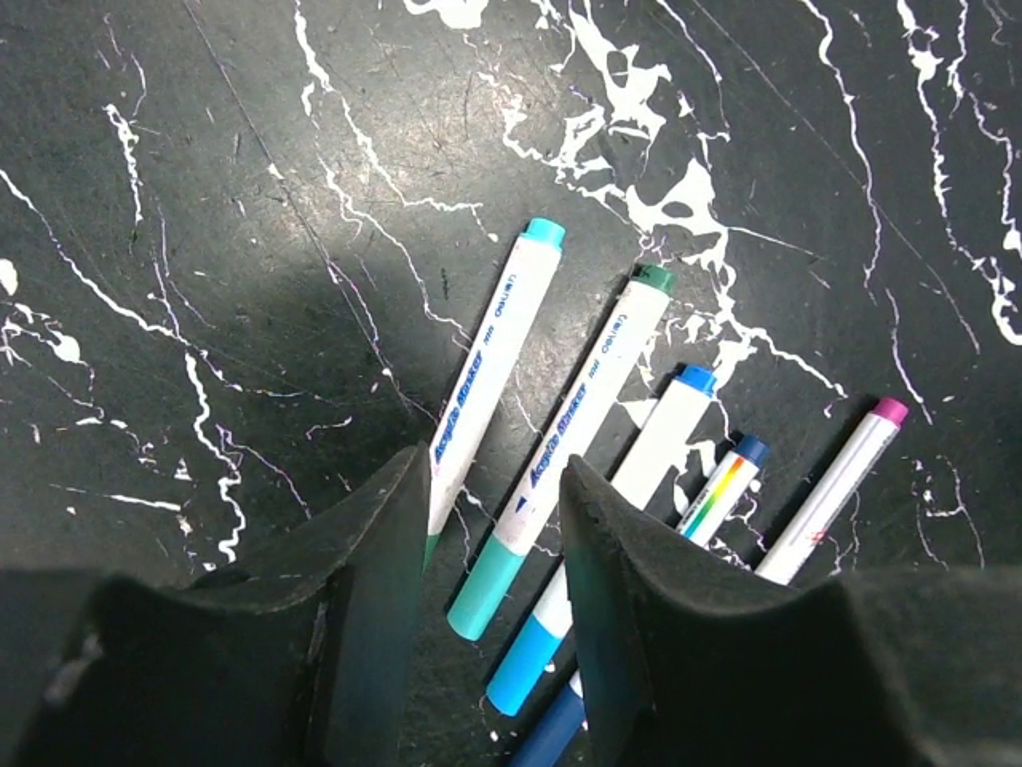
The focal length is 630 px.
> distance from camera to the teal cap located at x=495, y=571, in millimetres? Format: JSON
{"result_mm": 186}
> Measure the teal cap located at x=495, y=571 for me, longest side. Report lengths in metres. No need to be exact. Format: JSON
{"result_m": 0.03}
